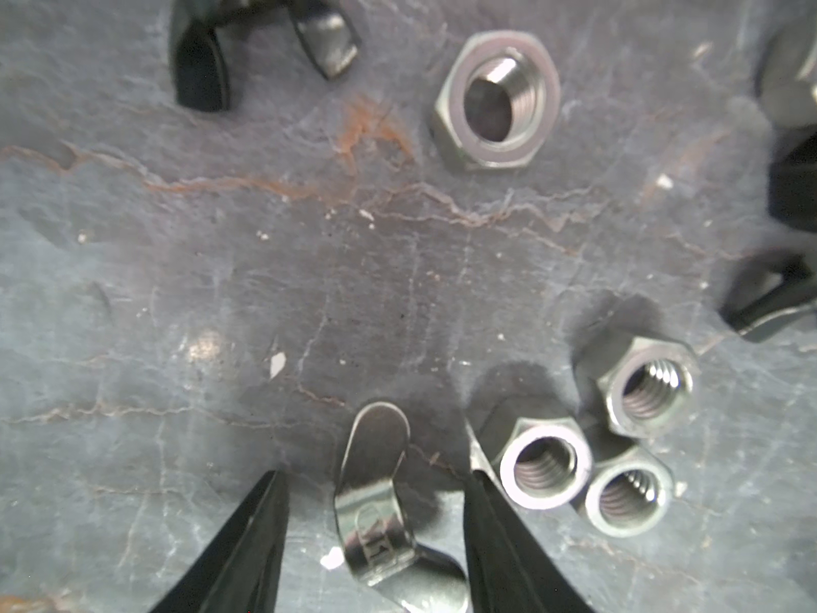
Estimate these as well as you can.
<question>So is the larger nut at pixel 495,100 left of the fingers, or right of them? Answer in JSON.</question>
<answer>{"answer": "right"}</answer>
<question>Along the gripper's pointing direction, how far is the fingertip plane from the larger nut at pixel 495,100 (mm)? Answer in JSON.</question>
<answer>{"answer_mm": 27}</answer>
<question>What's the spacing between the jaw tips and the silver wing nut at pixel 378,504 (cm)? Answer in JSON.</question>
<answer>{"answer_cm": 0.5}</answer>
